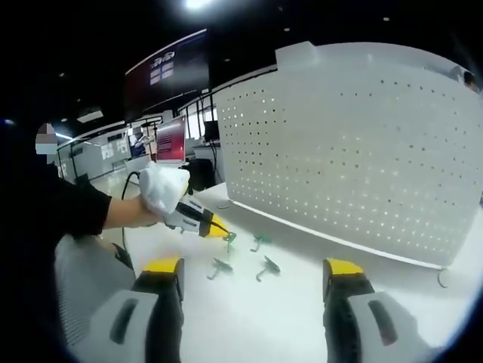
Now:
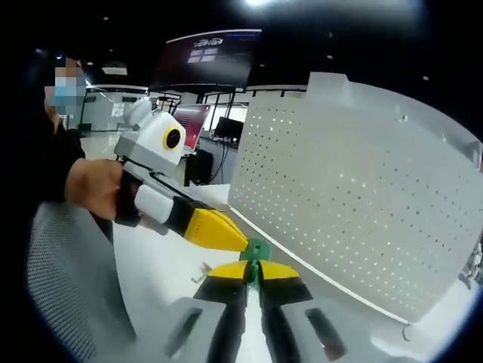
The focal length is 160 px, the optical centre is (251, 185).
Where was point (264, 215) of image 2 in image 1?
[270, 200]
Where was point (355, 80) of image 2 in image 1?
[320, 44]
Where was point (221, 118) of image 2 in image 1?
[206, 123]
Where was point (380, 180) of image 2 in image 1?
[371, 126]
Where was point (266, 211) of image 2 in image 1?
[271, 195]
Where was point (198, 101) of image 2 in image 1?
[174, 116]
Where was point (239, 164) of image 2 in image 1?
[228, 158]
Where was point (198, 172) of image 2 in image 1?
[201, 180]
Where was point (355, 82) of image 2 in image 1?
[321, 45]
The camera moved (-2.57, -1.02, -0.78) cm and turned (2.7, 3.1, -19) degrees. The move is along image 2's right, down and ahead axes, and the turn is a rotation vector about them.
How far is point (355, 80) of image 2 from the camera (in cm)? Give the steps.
Same point in image 1: (320, 44)
Lens distortion: too large to triangulate
Depth by eye ≈ 193.8 cm
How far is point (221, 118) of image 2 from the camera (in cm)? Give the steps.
Same point in image 1: (206, 123)
Lens distortion: too large to triangulate
Depth by eye ≈ 266.2 cm
